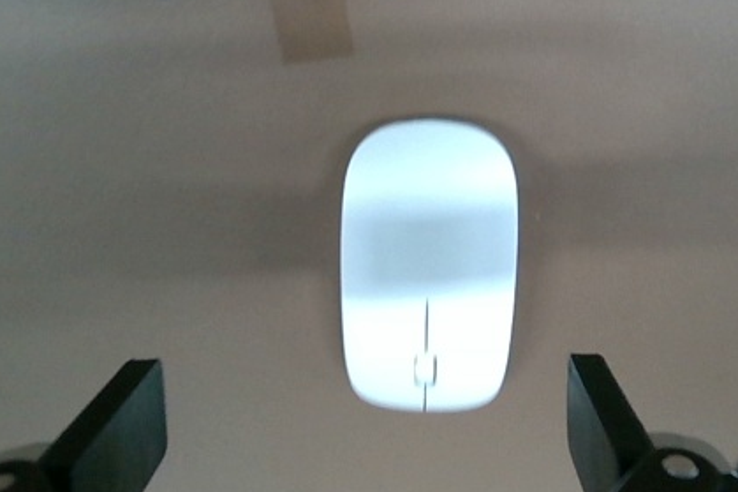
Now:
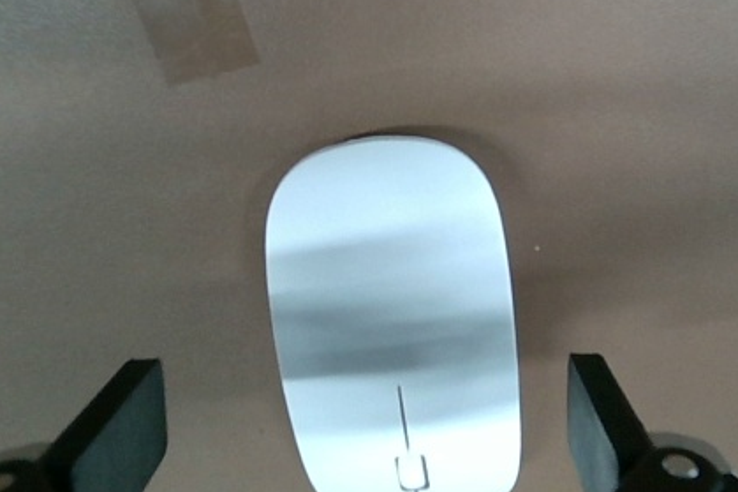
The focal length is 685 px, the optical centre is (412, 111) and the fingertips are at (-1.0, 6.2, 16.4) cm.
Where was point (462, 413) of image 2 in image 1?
[470, 325]
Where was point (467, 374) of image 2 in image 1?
[477, 299]
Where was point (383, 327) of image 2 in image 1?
[422, 257]
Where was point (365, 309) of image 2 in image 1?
[410, 246]
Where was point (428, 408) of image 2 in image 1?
[447, 318]
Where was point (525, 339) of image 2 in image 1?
[522, 281]
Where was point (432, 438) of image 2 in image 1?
[445, 342]
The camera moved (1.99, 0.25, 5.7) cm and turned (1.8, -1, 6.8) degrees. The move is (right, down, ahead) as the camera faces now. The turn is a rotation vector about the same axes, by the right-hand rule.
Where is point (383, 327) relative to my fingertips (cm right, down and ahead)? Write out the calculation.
Same point in image 1: (422, 257)
Lens distortion: small
Without the rotation = (422, 257) rotated by (-1.8, 1, -6.8) degrees = (453, 277)
Disparity in x = 453 - 383 = 70 px
Pixels from centre = 453 - 412 = 41 px
Depth = (focal length * move right - pixels from centre * move ahead) / disparity = (685 * 1.99 - 41 * 5.7) / 70 = (1363.15 - 233.7) / 70 = 1129.45 / 70 = 16.1 cm
Right of the camera = (x - centre x) * depth / focal length = (383 - 412) * 16.1 / 685 = -0.7 cm
Down from the camera = (y - centre y) * depth / focal length = (327 - 111) * 16.1 / 685 = 5.1 cm
From the fingertips = (right, down, depth) - fingertips = (-0.7, 5.1, 16.1) - (-1.0, 6.2, 16.4) = (0.3, -1.1, -0.3) cm
Between the fingers? maybe
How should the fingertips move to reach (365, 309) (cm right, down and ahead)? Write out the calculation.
Same point in image 1: (410, 246)
Lens distortion: small
Without the rotation = (410, 246) rotated by (-1.8, 1, -6.8) degrees = (439, 267)
Disparity in x = 439 - 365 = 74 px
Pixels from centre = 439 - 412 = 27 px
Depth = (focal length * move right - pixels from centre * move ahead) / disparity = (685 * 1.99 - 27 * 5.7) / 74 = (1363.15 - 153.9) / 74 = 1209.25 / 74 = 16.3 cm
Right of the camera = (x - centre x) * depth / focal length = (365 - 412) * 16.3 / 685 = -1.1 cm
Down from the camera = (y - centre y) * depth / focal length = (309 - 111) * 16.3 / 685 = 4.7 cm
From the fingertips = (right, down, depth) - fingertips = (-1.1, 4.7, 16.3) - (-1.0, 6.2, 16.4) = (-0.1, -1.5, -0.1) cm
Between the fingers? maybe
